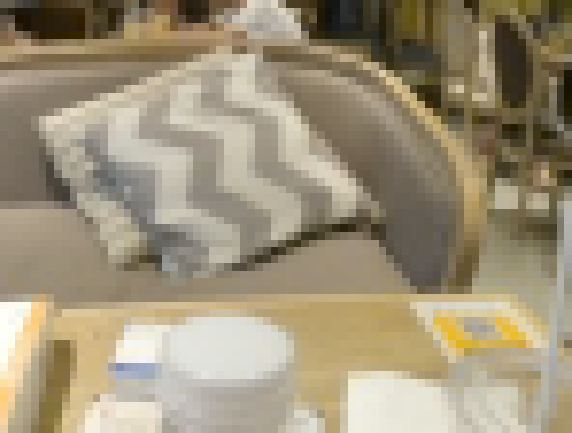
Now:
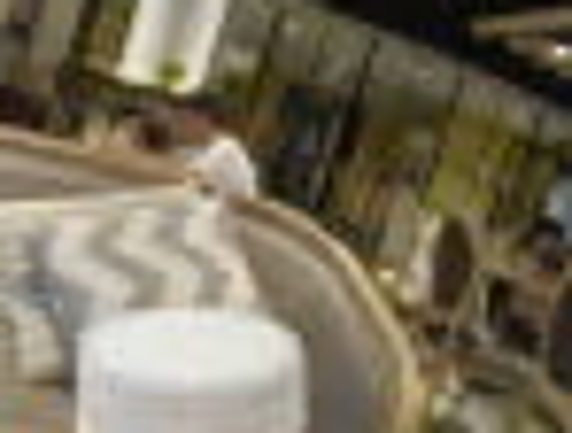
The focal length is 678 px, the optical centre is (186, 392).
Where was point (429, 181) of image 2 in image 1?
out of view
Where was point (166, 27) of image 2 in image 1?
out of view
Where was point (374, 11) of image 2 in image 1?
out of view
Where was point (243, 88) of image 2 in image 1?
out of view
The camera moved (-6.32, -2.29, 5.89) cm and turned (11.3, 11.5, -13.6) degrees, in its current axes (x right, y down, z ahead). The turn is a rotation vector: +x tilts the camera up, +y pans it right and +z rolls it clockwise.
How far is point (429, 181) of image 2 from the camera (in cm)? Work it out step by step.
Same point in image 1: out of view, so can't triangulate
Depth ≈ 582.6 cm
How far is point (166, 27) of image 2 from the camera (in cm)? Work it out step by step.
Same point in image 1: out of view, so can't triangulate
Depth ≈ 447.1 cm
